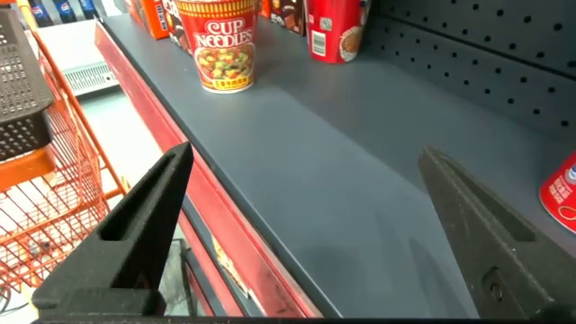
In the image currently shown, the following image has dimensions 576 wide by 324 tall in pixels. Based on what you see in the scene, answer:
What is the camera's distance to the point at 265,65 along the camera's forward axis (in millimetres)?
419

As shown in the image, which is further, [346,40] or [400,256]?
[346,40]

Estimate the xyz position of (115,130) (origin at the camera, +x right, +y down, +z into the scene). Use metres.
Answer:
(-0.926, -0.158, 1.617)

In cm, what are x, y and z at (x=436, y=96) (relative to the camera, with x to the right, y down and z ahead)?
(18.2, -7.6, 36.4)

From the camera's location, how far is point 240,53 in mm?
332

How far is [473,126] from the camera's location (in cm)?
32.3

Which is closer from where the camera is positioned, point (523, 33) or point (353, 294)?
point (353, 294)

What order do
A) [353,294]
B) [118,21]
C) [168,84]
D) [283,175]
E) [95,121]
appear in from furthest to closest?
[95,121]
[118,21]
[168,84]
[283,175]
[353,294]

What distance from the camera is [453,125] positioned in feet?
1.064

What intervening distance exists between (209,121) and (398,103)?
0.719 ft

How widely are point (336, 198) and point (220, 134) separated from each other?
0.454 ft

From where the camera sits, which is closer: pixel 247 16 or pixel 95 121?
pixel 247 16

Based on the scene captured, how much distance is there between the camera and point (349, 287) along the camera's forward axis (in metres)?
0.202

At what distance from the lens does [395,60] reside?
421mm

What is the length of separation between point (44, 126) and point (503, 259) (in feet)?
1.778

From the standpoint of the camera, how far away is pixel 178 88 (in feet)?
1.227

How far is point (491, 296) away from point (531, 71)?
0.315 metres

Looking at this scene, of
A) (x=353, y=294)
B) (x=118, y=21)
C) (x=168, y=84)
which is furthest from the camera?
(x=118, y=21)

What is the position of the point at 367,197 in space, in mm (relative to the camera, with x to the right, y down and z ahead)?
(69, 33, 255)

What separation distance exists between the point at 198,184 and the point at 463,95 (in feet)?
1.074

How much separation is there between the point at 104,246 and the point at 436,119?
34.1cm

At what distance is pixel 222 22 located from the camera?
29.9 cm

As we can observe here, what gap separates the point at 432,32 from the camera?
14.51 inches
